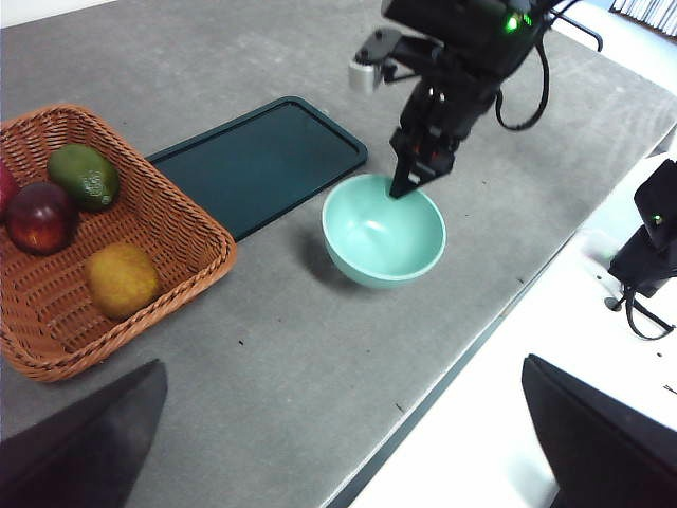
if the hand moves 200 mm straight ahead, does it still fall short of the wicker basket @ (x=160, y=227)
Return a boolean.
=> true
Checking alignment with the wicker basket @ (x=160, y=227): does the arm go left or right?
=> left
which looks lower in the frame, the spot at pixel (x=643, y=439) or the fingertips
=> the spot at pixel (x=643, y=439)
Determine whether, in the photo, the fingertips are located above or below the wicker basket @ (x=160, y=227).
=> below
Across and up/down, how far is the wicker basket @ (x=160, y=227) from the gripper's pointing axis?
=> 191 mm to the left / 75 mm down
